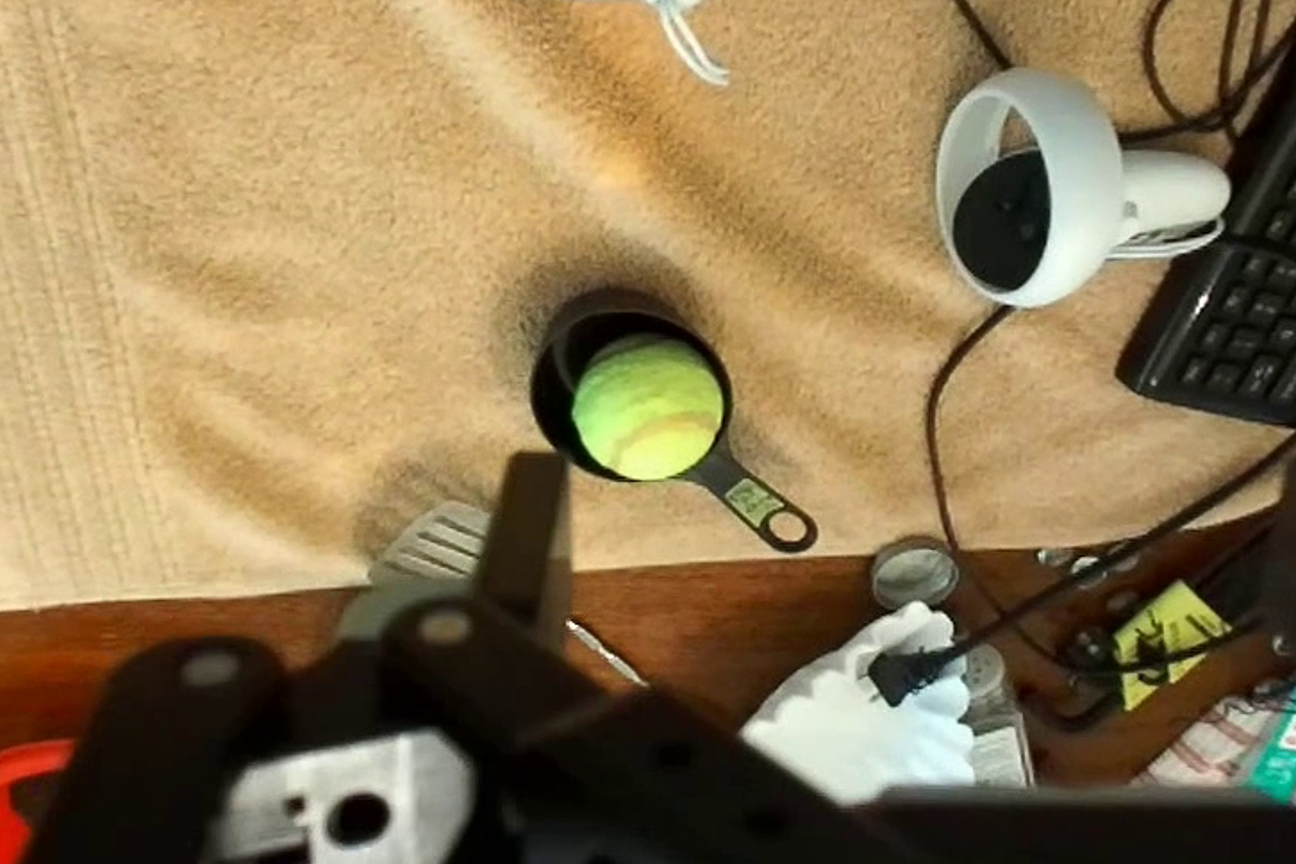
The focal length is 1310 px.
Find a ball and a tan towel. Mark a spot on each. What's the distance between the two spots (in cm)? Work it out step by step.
Ball: pixel (647, 402), depth: about 53.8 cm
Tan towel: pixel (225, 161), depth: about 52.4 cm
Difference in the image plane: about 19.4 cm
Depth difference = 53.8 - 52.4 = 1.4 cm
Total distance = sqrt(difference in the image plane^2 + depth difference^2) = sqrt(19.4^2 + 1.4^2) = 19.5 cm
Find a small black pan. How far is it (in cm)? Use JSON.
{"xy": [607, 316], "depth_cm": 56.0}
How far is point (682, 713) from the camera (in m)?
0.10
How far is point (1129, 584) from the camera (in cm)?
69.1
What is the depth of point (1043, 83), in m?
0.50
